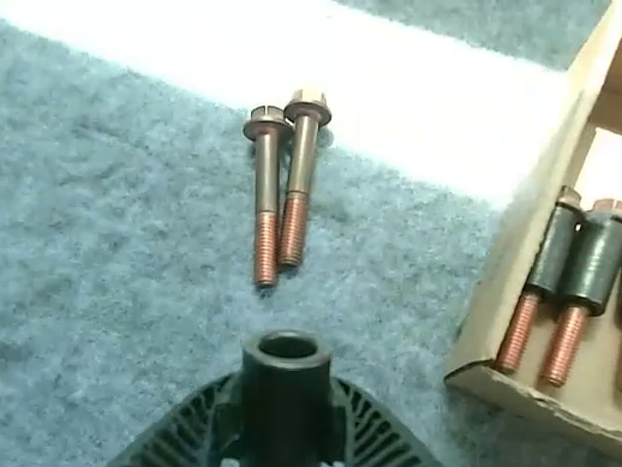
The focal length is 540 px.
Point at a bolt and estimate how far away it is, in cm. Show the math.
Location: (306, 108)
Edges: (302, 259), (308, 89)
Apparent size = sqrt((308 - 302)^2 + (259 - 89)^2) = 170 px
Actual size: about 7.0 cm
Depth = focal length * actual size / apparent size = 540 * 7.0 / 170 = 22.2 cm
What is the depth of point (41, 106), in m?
0.24
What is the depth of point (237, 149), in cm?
23.1
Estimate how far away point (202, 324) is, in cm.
20.8
